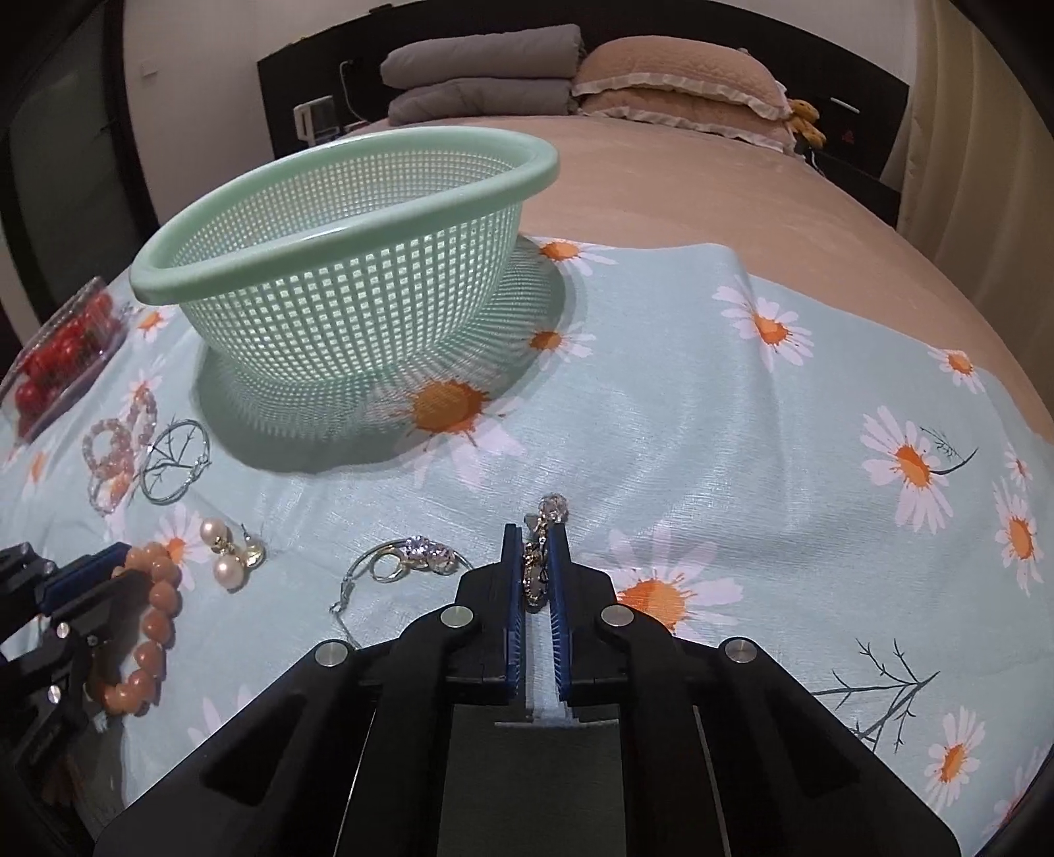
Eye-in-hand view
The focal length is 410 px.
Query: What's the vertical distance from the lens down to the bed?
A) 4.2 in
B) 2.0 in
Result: A
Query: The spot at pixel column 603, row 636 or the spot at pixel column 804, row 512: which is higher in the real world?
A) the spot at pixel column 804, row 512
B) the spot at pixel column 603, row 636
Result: B
